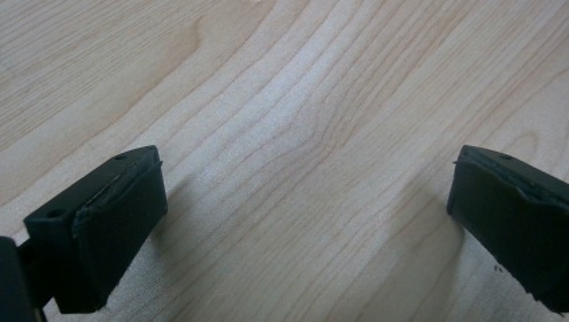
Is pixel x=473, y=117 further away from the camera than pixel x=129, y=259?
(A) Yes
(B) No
A
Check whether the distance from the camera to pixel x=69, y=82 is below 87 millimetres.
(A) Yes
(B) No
B
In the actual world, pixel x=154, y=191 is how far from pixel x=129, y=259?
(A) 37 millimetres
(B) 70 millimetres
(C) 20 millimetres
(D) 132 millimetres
C
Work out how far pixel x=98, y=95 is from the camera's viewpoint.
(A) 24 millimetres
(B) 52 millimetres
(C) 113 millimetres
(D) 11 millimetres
C
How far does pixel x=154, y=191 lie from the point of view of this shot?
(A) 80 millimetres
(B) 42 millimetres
A
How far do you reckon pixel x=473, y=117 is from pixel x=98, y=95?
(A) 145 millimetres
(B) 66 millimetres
A
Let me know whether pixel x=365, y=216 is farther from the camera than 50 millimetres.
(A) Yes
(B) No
A
